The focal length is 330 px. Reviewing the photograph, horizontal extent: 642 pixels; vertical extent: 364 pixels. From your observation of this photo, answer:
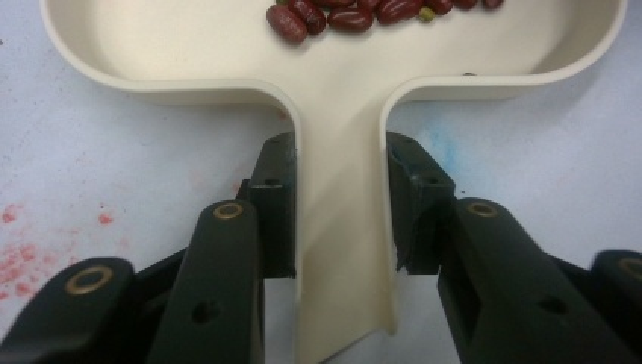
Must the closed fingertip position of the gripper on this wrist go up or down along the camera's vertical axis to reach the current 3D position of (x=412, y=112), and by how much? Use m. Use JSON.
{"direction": "up", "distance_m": 0.018}

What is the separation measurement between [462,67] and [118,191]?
0.402ft

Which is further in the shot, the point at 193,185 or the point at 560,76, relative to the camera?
the point at 193,185

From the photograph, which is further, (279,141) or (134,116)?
(134,116)

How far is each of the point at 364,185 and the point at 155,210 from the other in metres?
0.070

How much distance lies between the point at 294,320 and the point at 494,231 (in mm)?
62

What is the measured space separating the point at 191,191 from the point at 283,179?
0.184ft

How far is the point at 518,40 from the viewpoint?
0.109 m

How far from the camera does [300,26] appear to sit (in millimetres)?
105

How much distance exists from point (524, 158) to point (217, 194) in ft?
0.343

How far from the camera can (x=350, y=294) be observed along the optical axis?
96 mm

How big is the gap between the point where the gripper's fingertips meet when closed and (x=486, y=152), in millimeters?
52

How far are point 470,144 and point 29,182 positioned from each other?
0.151m

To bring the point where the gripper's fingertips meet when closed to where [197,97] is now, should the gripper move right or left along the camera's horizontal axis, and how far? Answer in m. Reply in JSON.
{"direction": "left", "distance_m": 0.041}

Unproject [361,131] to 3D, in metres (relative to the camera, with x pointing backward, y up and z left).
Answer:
(-0.104, 0.016, -0.013)

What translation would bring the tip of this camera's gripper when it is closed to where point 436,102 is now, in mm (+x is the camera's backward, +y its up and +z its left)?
(-3, 22, -34)

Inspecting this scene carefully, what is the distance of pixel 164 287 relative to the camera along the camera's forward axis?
61mm

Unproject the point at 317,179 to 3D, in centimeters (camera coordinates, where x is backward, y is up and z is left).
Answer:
(-10.1, 0.1, 0.1)

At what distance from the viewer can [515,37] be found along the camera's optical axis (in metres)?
0.109

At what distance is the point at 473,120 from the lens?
0.369 ft

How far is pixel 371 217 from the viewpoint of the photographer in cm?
9.9

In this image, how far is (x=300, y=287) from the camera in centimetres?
9.3

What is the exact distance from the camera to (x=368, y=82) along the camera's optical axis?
10.7 centimetres

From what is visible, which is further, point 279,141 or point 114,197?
point 114,197

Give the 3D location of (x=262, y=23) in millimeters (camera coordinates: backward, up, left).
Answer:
(-110, 53, 20)
